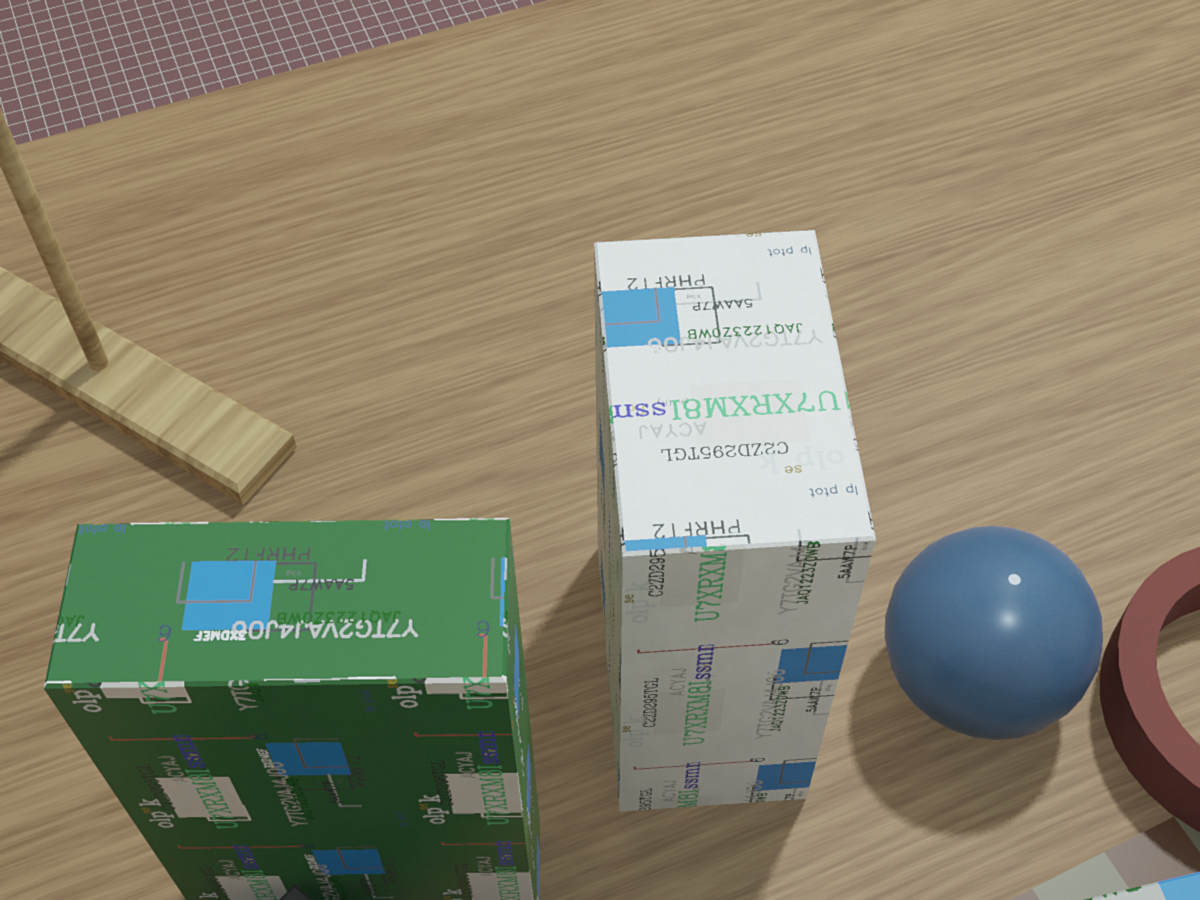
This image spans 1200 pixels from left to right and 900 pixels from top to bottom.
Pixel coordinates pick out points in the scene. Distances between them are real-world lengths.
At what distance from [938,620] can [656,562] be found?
137 millimetres

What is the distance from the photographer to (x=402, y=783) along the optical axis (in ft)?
1.21

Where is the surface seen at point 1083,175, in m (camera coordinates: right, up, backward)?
(0.200, 0.114, -0.654)

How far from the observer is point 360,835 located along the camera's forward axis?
0.40m

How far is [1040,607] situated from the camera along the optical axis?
0.47m

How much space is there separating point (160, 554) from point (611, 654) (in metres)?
0.18

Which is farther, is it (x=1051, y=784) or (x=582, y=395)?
(x=582, y=395)

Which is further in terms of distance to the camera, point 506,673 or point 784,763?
point 784,763

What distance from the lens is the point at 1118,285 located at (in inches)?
24.44

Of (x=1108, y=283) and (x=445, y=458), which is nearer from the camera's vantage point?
(x=445, y=458)

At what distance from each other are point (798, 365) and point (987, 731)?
15.1 centimetres

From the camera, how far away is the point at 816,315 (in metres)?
0.41

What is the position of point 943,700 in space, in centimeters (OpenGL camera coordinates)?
(10.4, -7.6, -47.8)

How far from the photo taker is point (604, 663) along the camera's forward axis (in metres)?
0.53

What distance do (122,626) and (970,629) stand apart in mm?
251

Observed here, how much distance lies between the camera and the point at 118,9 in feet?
5.53

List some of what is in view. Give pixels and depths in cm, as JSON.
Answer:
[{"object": "box", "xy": [723, 514], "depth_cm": 37.3}]

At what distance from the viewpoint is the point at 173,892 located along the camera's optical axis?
1.594 feet
